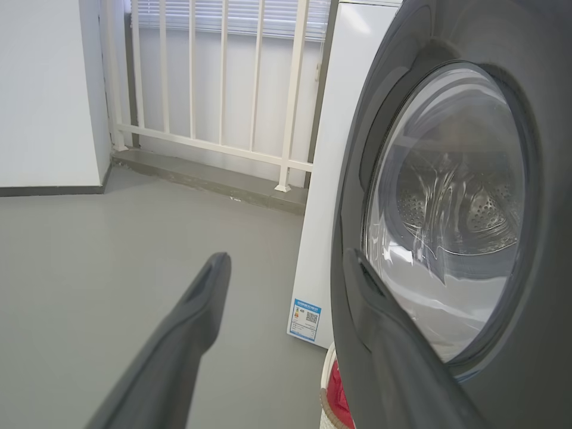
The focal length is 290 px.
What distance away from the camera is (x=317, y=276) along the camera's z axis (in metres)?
0.609

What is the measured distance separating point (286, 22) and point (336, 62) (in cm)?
78.6

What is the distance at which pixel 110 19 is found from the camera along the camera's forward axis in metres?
1.351

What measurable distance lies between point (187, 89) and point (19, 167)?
30.58 inches

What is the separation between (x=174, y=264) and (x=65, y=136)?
0.805 m

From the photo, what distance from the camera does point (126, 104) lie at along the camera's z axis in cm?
157.7

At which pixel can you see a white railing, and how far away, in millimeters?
(223, 89), 1264 millimeters

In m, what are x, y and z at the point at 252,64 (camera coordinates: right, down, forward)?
(-0.137, -0.618, 1.201)

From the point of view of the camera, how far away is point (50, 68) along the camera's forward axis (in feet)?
3.642

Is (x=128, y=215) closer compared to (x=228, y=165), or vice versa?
(x=128, y=215)

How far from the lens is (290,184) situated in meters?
1.388

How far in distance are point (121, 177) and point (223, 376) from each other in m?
1.309

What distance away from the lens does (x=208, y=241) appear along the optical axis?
3.554ft

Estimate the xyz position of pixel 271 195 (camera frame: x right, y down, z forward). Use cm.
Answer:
(-6.3, -8.5, 134.1)

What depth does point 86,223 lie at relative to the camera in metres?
1.112

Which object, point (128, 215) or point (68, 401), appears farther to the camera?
point (128, 215)

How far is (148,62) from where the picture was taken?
1431 millimetres

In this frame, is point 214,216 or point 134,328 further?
point 214,216
